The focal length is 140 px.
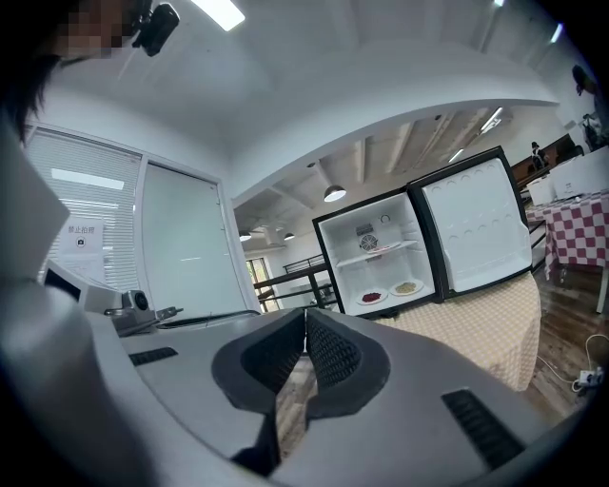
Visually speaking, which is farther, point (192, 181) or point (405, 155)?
point (405, 155)

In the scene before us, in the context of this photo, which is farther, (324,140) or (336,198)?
(336,198)

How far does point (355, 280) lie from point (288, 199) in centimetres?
423.1

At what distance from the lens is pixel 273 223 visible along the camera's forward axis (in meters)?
5.112

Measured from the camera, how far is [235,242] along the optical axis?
1.628 m

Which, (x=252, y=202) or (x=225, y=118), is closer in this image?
(x=225, y=118)

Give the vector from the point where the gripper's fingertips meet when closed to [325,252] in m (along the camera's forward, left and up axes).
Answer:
(0.479, -0.090, -0.006)

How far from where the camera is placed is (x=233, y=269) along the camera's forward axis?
151.7cm

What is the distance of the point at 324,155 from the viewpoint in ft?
5.071

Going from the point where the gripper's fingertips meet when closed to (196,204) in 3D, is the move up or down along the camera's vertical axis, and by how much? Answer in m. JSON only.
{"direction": "up", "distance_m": 0.417}

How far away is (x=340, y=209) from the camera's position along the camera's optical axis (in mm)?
570

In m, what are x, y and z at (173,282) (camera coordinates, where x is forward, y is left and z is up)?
(0.918, 1.092, -0.371)

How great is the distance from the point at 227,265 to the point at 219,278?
0.595 ft

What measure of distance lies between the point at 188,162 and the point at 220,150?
69.3 centimetres

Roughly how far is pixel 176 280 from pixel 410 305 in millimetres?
1586

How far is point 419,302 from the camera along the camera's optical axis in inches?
18.34

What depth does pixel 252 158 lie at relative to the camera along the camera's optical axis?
69.08 inches

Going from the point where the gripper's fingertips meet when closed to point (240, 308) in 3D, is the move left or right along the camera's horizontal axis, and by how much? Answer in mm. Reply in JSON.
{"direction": "left", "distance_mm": 701}

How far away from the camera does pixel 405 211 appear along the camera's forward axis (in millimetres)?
520

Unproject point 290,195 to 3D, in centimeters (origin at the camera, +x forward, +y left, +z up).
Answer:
(461.7, 49.0, 141.2)

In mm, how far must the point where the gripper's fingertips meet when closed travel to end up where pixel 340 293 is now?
512

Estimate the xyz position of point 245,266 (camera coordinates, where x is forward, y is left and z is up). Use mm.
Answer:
(1642, 716, -343)

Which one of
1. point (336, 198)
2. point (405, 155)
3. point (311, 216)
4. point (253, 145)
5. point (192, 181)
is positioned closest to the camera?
point (192, 181)

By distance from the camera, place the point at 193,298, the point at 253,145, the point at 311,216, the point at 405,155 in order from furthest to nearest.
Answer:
1. the point at 311,216
2. the point at 405,155
3. the point at 253,145
4. the point at 193,298

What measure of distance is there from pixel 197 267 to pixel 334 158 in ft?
12.778

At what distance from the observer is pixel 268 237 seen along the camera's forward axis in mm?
4982

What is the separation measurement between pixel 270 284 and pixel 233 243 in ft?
2.187
